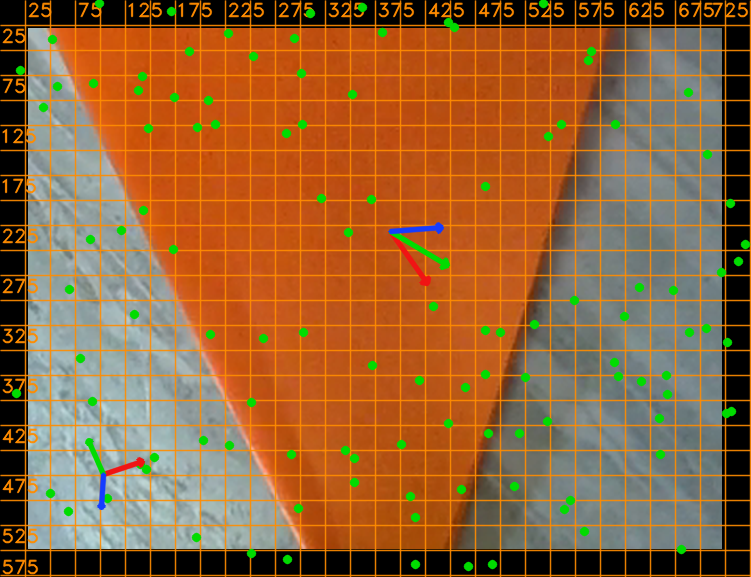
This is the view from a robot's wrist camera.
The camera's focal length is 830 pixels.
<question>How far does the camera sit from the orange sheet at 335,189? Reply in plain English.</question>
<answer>Roughly 85 millimeters.</answer>
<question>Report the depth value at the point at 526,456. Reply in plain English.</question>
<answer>82 millimeters.</answer>
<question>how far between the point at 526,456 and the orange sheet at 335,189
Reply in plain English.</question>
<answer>The distance is about 33 millimeters.</answer>
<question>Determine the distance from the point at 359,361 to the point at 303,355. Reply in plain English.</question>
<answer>7 millimeters or so.</answer>
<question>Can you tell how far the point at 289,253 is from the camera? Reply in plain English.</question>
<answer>The camera is 89 millimeters from the point at 289,253.</answer>
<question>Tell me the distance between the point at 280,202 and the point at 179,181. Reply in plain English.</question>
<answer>approx 14 millimeters</answer>
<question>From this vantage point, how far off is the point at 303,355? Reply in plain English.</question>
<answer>It's 90 millimeters away.</answer>
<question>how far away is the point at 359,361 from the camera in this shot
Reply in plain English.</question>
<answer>87 millimeters.</answer>
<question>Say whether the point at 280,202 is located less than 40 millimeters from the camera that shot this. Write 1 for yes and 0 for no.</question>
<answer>0</answer>
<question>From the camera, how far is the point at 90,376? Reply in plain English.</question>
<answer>107 millimeters or so.</answer>
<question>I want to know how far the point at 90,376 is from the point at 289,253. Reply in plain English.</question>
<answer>Approximately 37 millimeters.</answer>
